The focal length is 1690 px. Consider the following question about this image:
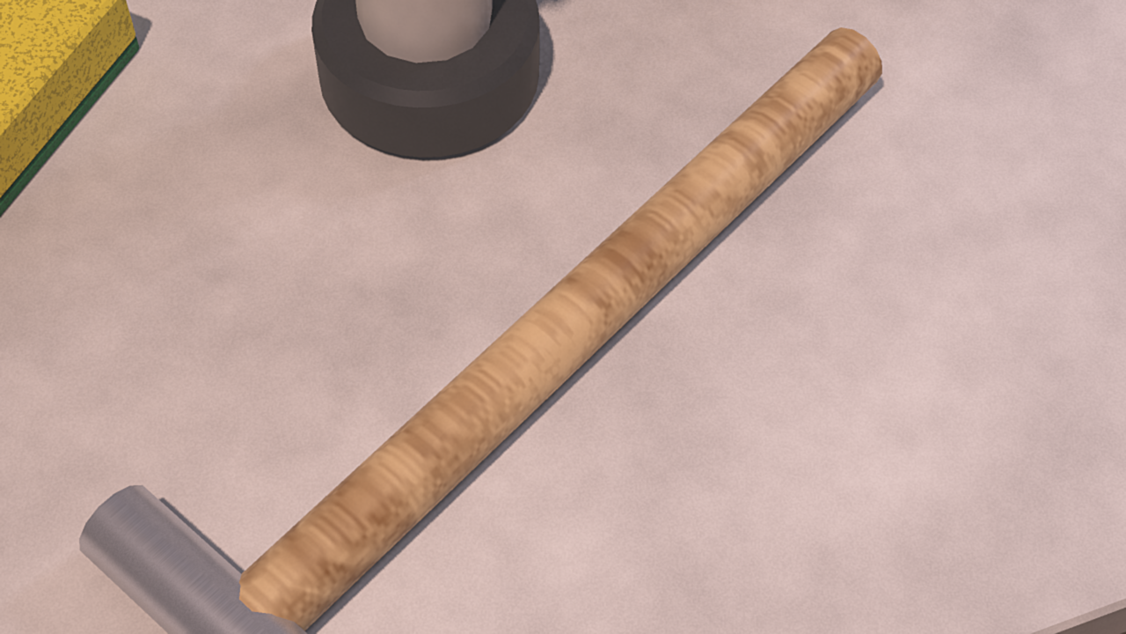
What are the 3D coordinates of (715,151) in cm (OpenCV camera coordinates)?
(5.2, -5.6, 58.0)

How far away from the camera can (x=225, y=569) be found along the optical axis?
0.494 m

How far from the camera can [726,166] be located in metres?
0.575

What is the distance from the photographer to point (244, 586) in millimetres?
489

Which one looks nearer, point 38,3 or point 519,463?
point 519,463

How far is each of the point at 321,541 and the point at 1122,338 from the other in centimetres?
27.6

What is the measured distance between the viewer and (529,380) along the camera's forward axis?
0.531 metres

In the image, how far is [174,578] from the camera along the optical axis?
48.8 cm

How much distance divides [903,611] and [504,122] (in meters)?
0.221

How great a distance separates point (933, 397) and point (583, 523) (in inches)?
4.90

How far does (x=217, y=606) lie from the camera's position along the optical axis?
19.02 inches

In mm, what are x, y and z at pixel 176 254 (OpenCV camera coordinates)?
(-133, -21, 583)

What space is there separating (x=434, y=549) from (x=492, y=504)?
0.92 inches

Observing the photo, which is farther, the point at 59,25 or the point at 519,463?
the point at 59,25

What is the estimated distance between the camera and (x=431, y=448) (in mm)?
514

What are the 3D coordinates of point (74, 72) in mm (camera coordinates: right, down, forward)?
(-172, -86, 598)

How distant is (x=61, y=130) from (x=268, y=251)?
0.092 m

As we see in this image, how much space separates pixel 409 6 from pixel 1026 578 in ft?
0.885

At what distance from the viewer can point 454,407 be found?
1.712 ft

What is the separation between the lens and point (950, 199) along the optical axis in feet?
1.974
